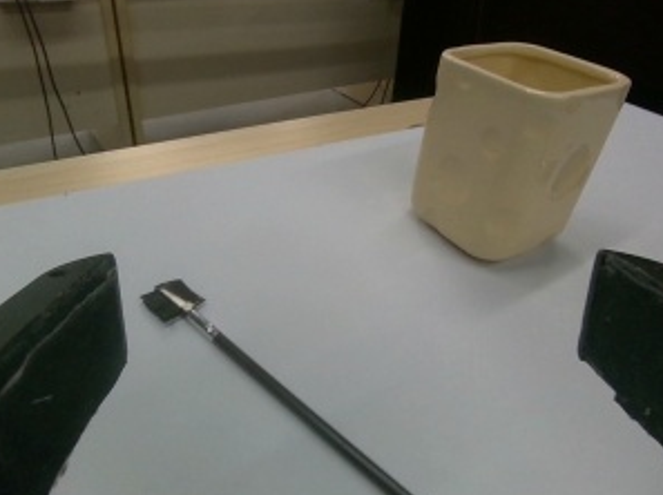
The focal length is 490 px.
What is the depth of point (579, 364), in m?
0.23
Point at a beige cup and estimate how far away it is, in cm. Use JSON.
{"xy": [527, 101], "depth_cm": 23.3}
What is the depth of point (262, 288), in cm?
26.5
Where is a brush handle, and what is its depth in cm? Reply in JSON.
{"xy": [324, 431], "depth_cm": 19.6}
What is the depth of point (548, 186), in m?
0.26
